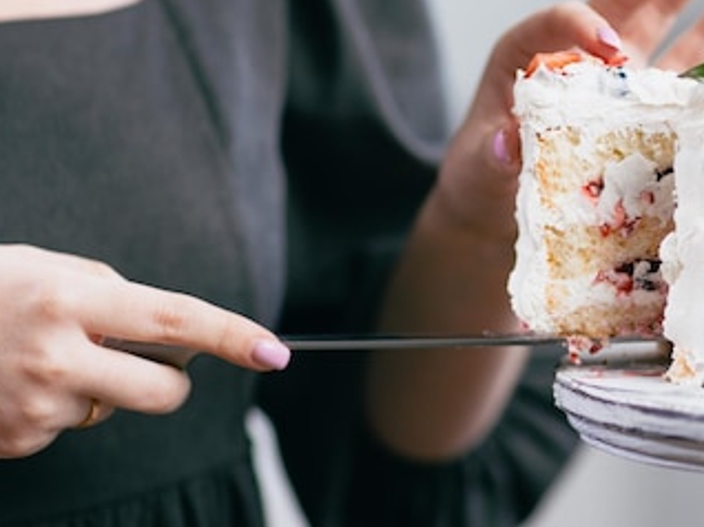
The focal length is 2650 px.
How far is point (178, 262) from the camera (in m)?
0.937
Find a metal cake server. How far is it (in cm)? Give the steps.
Location: (426, 344)
Edge pixels: (107, 344), (665, 344)
Size in pixels = 665 - 107 = 558 px
True size: about 18.3 cm
Depth = focal length * true size / size in pixels = 2650 * 18.3 / 558 = 86.9 cm
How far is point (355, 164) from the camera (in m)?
1.040
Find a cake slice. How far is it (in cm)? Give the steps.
Location: (594, 195)
Edge pixels: (587, 337), (598, 60)
Size in pixels = sqrt((598 - 587)^2 + (337 - 60)^2) = 277 px
True size: about 9.0 cm
Depth = focal length * true size / size in pixels = 2650 * 9.0 / 277 = 86.1 cm
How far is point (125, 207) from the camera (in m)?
0.932
